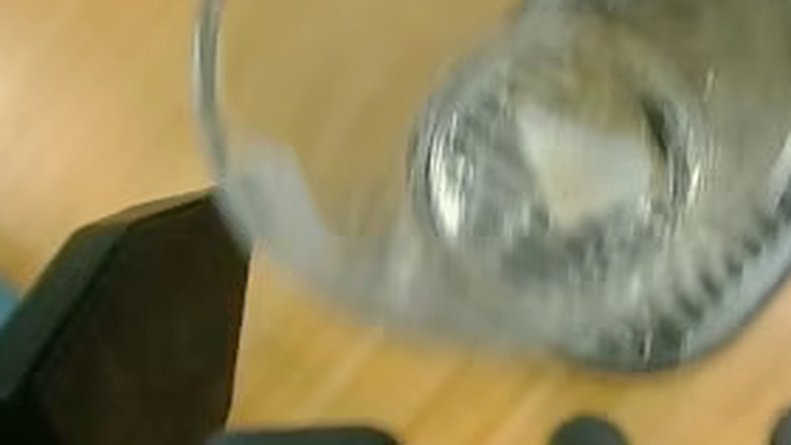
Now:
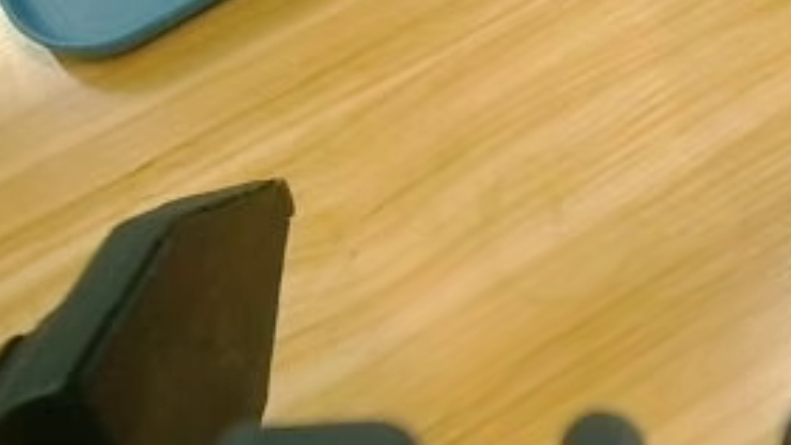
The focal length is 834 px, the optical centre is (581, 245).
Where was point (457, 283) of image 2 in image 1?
out of view
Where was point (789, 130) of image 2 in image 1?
out of view
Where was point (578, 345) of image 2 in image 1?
out of view
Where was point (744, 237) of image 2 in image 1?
out of view
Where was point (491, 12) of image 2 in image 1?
out of view
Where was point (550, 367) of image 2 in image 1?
out of view
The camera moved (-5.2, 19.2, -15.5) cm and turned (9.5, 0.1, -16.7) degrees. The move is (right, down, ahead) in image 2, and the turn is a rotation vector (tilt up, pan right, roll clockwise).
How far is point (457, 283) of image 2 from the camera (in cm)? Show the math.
In image 1: out of view, so can't triangulate
Depth ≈ 30.0 cm
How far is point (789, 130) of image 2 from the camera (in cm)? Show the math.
In image 1: out of view, so can't triangulate
Depth ≈ 31.9 cm
